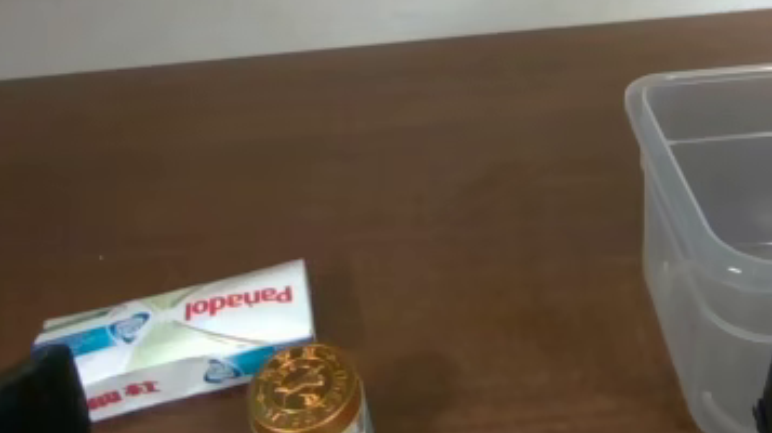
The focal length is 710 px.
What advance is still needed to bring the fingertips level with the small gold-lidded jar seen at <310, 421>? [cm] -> 9.7cm
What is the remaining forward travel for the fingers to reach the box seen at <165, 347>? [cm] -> 15.4cm
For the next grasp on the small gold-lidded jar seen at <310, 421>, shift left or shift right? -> left
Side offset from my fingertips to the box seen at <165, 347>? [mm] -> 112mm left
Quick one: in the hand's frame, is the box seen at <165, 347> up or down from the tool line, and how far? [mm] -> 140mm down
